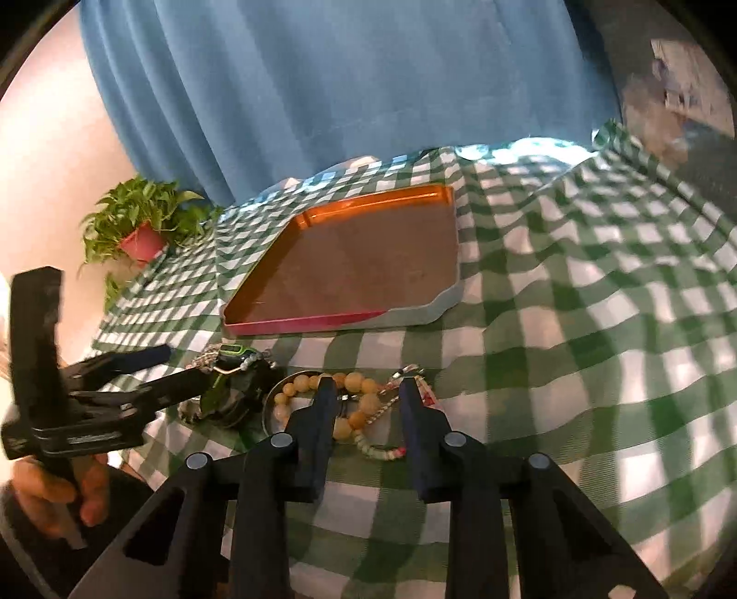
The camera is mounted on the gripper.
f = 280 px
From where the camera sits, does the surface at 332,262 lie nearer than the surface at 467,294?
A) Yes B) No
B) No
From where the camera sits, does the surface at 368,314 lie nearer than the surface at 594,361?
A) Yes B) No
B) No
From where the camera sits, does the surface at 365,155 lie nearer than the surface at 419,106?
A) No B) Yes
A) No
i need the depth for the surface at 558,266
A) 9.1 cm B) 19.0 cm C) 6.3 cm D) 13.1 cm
B) 19.0 cm
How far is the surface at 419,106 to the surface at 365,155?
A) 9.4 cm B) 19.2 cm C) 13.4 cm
B) 19.2 cm
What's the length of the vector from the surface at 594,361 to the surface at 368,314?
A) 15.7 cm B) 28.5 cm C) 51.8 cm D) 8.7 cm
A) 15.7 cm
